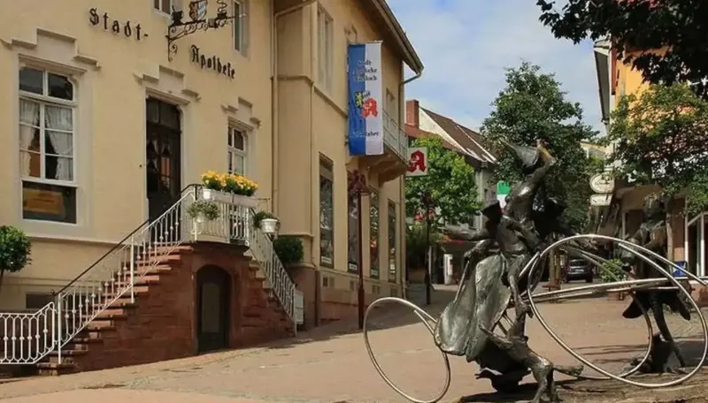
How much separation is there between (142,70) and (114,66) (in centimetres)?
75

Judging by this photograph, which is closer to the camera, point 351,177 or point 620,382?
point 620,382

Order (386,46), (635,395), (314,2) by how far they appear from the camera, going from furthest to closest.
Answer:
1. (386,46)
2. (314,2)
3. (635,395)

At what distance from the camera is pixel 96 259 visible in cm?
1734

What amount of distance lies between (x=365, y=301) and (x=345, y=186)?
3481 mm

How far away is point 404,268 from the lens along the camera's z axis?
35.9m

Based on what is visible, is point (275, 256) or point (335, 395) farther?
point (275, 256)

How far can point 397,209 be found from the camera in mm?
36188

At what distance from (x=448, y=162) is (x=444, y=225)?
370 cm

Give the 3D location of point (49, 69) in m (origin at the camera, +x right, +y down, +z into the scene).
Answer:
(-5.00, -2.17, 16.88)

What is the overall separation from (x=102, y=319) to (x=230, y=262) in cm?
335

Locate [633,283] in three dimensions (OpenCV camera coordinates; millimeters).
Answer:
(2504, 734, 9219)

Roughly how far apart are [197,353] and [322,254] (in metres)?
7.40

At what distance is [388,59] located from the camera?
114 ft

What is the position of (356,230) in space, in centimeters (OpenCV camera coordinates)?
(6, 81, 2891)

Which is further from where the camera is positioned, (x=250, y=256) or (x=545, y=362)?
(x=250, y=256)

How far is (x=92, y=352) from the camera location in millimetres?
15727

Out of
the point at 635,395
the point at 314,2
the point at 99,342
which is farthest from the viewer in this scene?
the point at 314,2

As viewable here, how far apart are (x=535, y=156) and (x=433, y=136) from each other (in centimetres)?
5483

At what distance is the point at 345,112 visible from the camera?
1095 inches

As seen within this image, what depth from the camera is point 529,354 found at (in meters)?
9.23

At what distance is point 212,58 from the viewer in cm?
2086

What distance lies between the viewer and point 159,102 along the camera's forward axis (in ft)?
63.8
